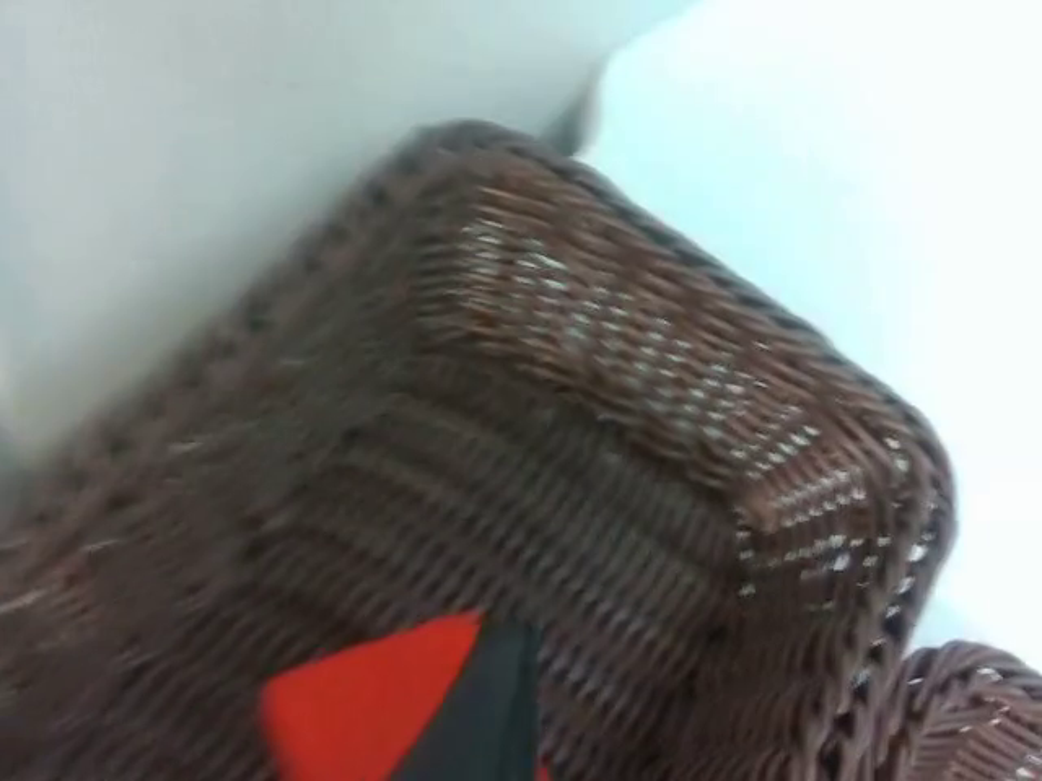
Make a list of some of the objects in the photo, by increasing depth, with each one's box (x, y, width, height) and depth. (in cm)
1. red object: [262, 613, 218, 168], 22.0 cm
2. brown wicker basket: [861, 643, 181, 138], 27.3 cm
3. brown wicker basket: [0, 124, 952, 657], 33.0 cm

